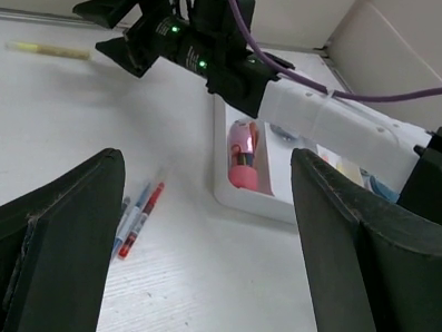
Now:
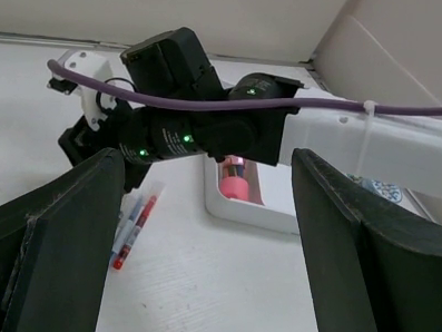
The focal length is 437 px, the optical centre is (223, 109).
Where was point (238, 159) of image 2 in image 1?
[248, 146]
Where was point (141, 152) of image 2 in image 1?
moved
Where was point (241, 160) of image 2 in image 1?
[250, 148]
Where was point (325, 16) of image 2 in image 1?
[342, 1]
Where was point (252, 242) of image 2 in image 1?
[259, 232]
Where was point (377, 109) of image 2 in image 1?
moved
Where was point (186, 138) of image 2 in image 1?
moved
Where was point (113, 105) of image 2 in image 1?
moved
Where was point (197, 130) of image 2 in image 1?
moved
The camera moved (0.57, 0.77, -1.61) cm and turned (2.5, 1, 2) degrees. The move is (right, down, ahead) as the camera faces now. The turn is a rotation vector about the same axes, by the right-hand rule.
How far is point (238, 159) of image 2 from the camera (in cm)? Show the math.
Match in image 1: (248, 146)
Lens distortion: small
With the camera's turn undone = (248, 146) rotated by (-2.5, -1, -2) degrees = (242, 164)
Parallax in y = 164 − 159 = 5 px, too small to triangulate
Depth by eye ≈ 63.5 cm
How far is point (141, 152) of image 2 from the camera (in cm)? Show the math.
Match in image 1: it moved, so can't triangulate
Depth by eye ≈ 42.7 cm
